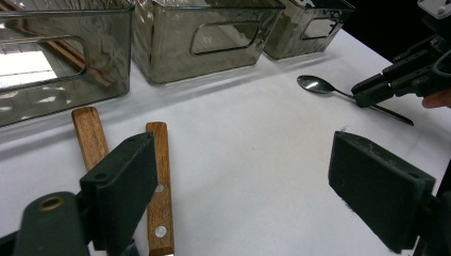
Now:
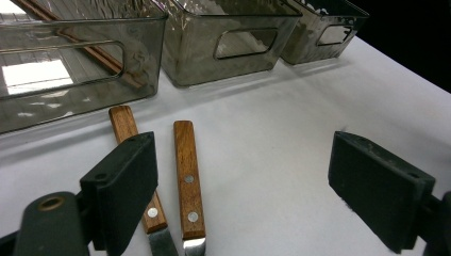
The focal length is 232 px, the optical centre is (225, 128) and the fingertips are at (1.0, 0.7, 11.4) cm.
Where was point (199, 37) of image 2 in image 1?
[173, 31]
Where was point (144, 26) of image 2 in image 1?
[109, 18]
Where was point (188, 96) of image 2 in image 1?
[164, 94]
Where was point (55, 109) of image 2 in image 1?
[9, 112]
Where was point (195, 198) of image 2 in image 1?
[164, 210]
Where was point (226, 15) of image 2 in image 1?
[204, 7]
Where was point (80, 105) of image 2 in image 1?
[39, 106]
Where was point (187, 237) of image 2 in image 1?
[153, 255]
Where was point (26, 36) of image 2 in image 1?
out of view
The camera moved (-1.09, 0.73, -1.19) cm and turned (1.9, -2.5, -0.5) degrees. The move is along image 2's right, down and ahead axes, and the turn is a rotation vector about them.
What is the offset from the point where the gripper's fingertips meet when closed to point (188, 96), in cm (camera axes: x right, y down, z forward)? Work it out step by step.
Match in image 1: (164, 94)
Lens distortion: small
With the camera's turn undone = (164, 94) rotated by (-1.9, 2.5, 0.5) degrees = (175, 102)
Shift in x = 175 - 188 = -13 px
Pixels from centre = 175 - 225 = -50 px
Depth = (focal length * move right - pixels from centre * move ahead) / shift = (232 * (-1.09) - (-50) * (-1.19)) / (-13) = (-252.88 - 59.5) / (-13) = -312.38 / (-13) = 24.0 cm
Right of the camera = (x - centre x) * depth / focal length = (188 - 225) * 24.0 / 232 = -3.8 cm
Down from the camera = (y - centre y) * depth / focal length = (96 - 128) * 24.0 / 232 = -3.3 cm
Offset = (right, down, depth) - fingertips = (-3.8, -3.3, 24.0) - (1.0, 0.7, 11.4) = (-4.8, -4.0, 12.6) cm
Is that point where the fingertips would close? no
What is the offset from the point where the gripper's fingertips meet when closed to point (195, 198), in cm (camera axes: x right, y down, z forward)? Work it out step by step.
Match in image 1: (164, 210)
Lens distortion: small
With the camera's turn undone = (164, 210) rotated by (-1.9, 2.5, 0.5) degrees = (173, 217)
Shift in x = 173 - 195 = -22 px
Pixels from centre = 173 - 225 = -52 px
Depth = (focal length * move right - pixels from centre * move ahead) / shift = (232 * (-1.09) - (-52) * (-1.19)) / (-22) = (-252.88 - 61.88) / (-22) = -314.76 / (-22) = 14.3 cm
Right of the camera = (x - centre x) * depth / focal length = (195 - 225) * 14.3 / 232 = -1.8 cm
Down from the camera = (y - centre y) * depth / focal length = (198 - 128) * 14.3 / 232 = 4.3 cm
Offset = (right, down, depth) - fingertips = (-1.8, 4.3, 14.3) - (1.0, 0.7, 11.4) = (-2.8, 3.6, 2.9) cm
Is that point where the fingertips would close? no
